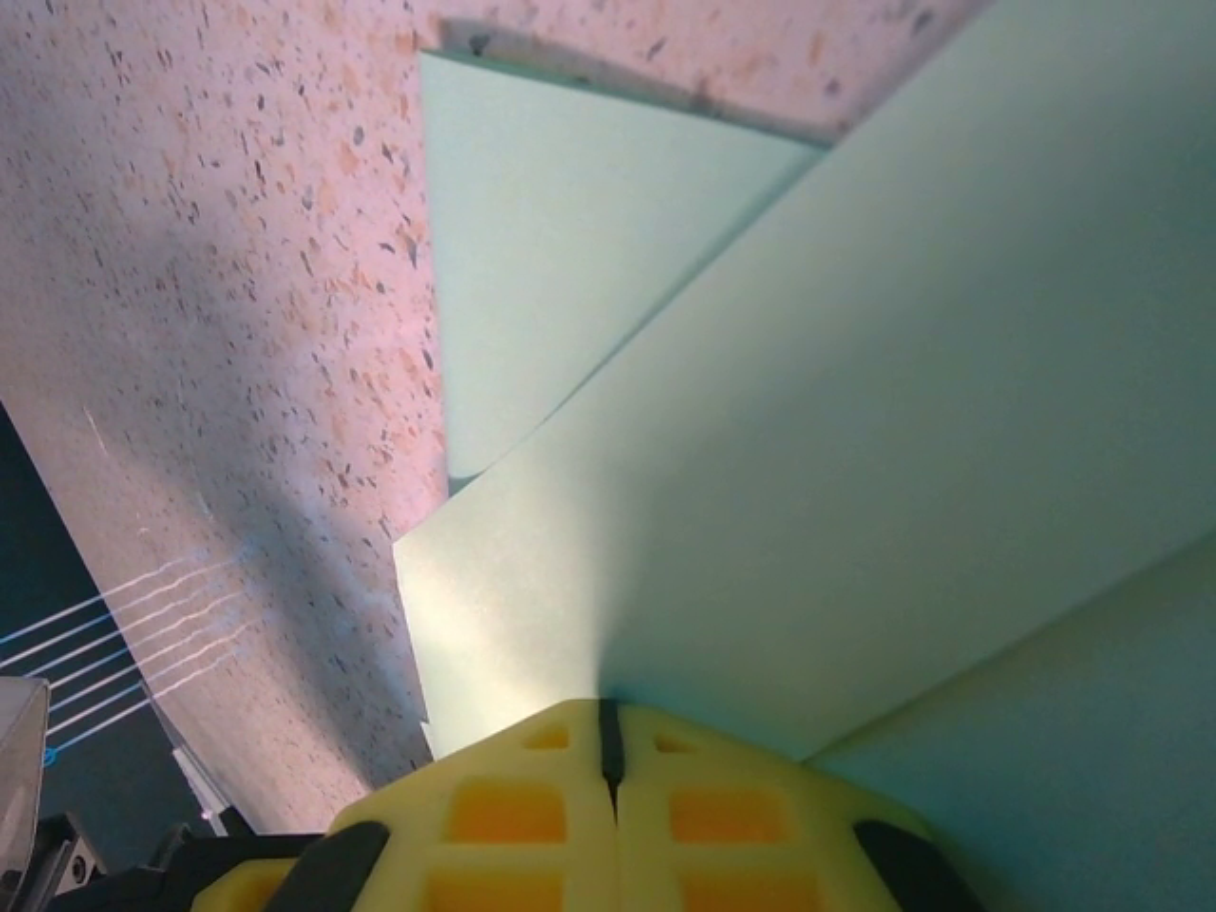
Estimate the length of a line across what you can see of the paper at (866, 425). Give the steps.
True size: about 3.5 cm
Opposite edges: (717, 259), (1043, 622)
Size in the image = sqrt((1043 - 717)^2 + (622 - 259)^2) = 488 px
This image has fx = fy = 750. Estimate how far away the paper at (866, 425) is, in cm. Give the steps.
Distance = focal length * true size / size in the image = 750 * 3.5 / 488 = 5.4 cm
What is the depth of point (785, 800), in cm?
6.7
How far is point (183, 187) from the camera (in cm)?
12.6
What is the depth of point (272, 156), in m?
0.099
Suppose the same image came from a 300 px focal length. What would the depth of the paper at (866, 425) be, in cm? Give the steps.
Distance = focal length * true size / size in the image = 300 * 3.5 / 488 = 2.2 cm
